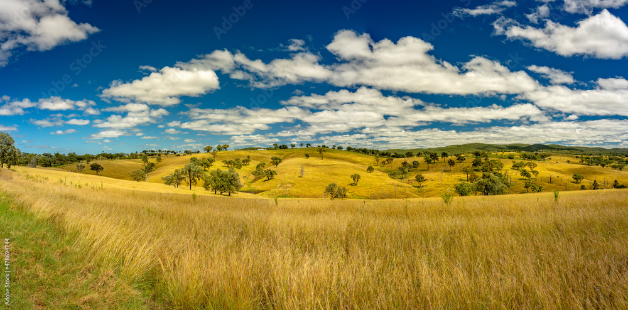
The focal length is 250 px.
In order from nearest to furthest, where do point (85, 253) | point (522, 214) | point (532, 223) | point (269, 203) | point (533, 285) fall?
point (533, 285) < point (85, 253) < point (532, 223) < point (522, 214) < point (269, 203)

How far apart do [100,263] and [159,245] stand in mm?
976

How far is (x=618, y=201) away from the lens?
10.8 meters

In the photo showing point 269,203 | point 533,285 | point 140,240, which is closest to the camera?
point 533,285

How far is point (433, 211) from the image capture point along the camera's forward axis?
408 inches

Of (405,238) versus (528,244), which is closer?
(528,244)

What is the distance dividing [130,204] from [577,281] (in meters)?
14.1

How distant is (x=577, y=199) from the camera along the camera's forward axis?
42.4ft

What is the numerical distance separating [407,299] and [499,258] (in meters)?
2.68

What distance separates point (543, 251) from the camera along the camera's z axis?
15.2 feet

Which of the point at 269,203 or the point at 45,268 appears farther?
the point at 269,203

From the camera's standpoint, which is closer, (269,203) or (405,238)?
(405,238)

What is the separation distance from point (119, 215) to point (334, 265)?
24.8ft

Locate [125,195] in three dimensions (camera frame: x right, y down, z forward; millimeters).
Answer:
(-12732, 2742, 17062)

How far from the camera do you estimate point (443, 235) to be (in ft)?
20.0

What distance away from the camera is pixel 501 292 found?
309 cm

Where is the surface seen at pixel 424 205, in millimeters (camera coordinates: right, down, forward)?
(5249, 2394, 11938)

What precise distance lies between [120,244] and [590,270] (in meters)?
7.83

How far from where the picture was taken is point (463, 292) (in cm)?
320

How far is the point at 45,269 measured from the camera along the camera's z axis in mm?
3674

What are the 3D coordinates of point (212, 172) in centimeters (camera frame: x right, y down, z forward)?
(-2834, 500, 7044)

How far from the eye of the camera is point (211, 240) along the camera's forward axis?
555 cm

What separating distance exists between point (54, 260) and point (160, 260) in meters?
1.53
